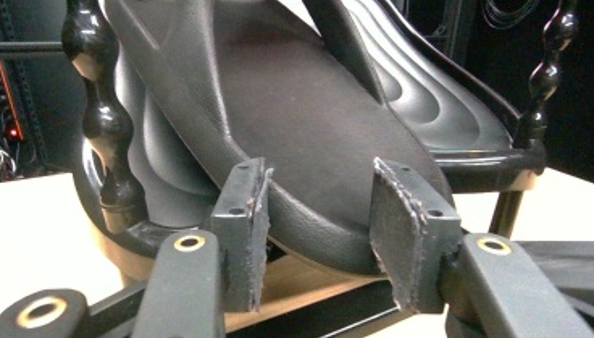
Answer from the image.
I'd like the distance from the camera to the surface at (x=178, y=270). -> The depth of the surface at (x=178, y=270) is 6.2 centimetres.
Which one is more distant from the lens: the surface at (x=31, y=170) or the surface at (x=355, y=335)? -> Of the surface at (x=31, y=170) and the surface at (x=355, y=335), the one with the larger depth is the surface at (x=31, y=170).
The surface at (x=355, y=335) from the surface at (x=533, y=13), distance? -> Going straight from the surface at (x=355, y=335) to the surface at (x=533, y=13) covers 142.8 centimetres.
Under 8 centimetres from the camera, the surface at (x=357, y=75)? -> no
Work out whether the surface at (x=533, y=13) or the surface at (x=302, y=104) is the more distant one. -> For the surface at (x=533, y=13) versus the surface at (x=302, y=104), the deeper object is the surface at (x=533, y=13).
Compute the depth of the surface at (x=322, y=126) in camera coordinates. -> Measured from the camera, the surface at (x=322, y=126) is 15.8 centimetres away.
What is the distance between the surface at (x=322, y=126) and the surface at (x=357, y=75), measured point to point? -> The direct distance between the surface at (x=322, y=126) and the surface at (x=357, y=75) works out to 5.6 centimetres.
